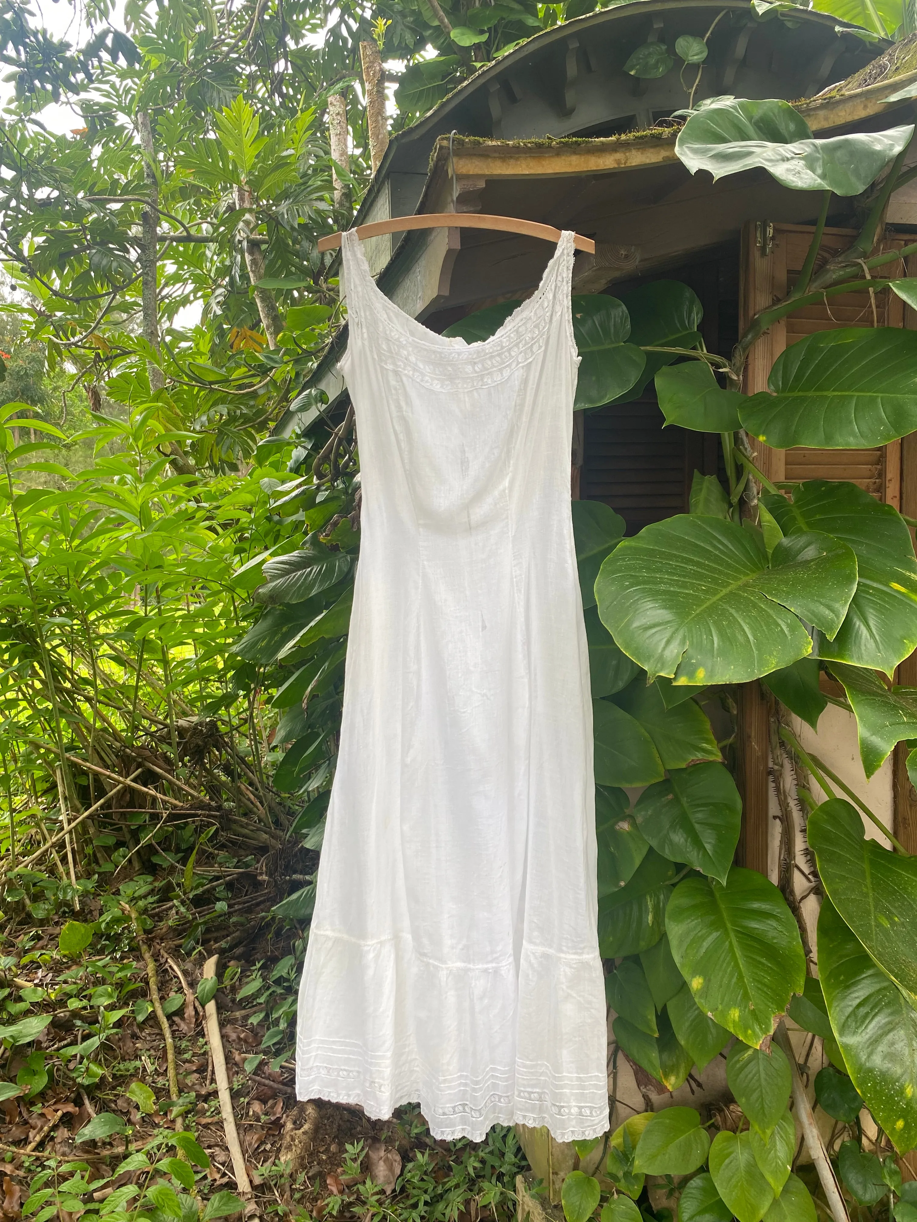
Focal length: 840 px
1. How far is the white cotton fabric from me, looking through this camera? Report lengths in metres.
1.37 m
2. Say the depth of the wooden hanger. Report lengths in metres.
1.33 m
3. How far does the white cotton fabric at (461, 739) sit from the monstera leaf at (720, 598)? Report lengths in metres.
0.47 m
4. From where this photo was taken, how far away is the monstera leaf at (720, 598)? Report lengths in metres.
1.27 m
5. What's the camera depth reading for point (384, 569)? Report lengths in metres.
1.36 m
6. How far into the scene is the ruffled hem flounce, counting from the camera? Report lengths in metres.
1.32 m
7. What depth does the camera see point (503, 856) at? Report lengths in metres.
1.37 m
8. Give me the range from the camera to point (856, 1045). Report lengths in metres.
1.32 m
